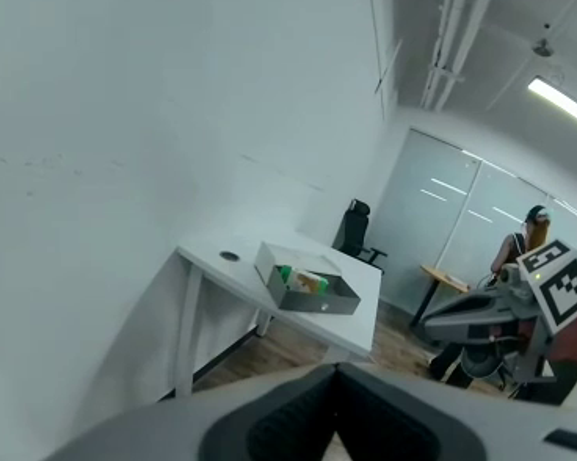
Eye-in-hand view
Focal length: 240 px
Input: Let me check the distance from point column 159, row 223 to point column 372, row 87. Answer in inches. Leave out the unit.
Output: 67.5
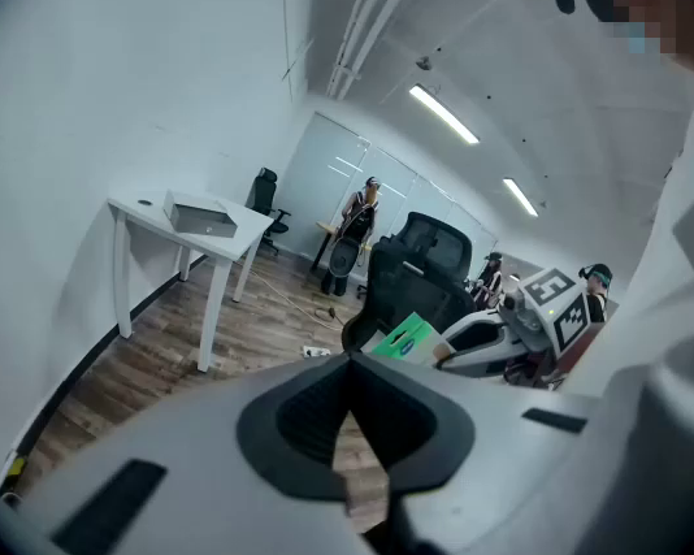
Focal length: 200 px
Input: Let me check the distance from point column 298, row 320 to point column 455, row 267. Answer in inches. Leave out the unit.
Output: 55.8
